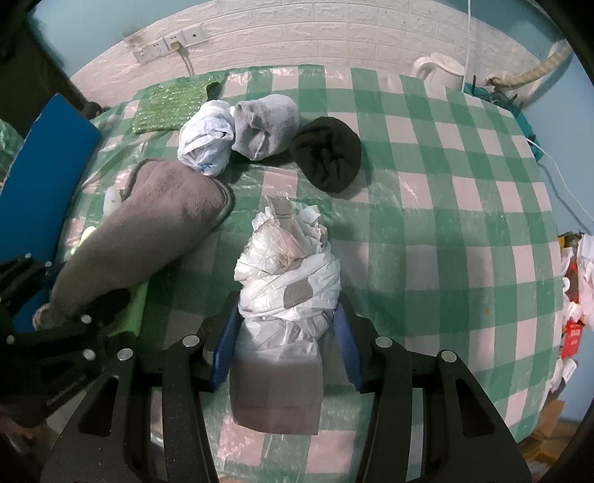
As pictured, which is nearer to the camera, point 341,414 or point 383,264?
point 341,414

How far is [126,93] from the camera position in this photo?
0.736m

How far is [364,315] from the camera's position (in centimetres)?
14.9

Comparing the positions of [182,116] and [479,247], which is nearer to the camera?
[479,247]

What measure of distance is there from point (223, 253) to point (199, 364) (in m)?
0.115

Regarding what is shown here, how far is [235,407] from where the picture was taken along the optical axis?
83 mm

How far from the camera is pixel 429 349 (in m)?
0.131

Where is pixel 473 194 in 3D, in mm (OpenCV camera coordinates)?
(177, -44, 160)

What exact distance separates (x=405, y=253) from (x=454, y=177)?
0.320ft

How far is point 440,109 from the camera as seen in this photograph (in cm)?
18.4

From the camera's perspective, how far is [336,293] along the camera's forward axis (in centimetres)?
10.5

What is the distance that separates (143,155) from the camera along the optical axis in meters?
0.214

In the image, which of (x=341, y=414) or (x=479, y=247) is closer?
(x=341, y=414)

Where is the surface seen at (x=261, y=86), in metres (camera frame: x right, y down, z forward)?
(-0.029, -0.176, 0.218)

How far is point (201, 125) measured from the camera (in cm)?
15.9

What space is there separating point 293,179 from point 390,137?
10.6cm

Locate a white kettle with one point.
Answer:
[440, 71]

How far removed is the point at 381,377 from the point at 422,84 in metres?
0.289
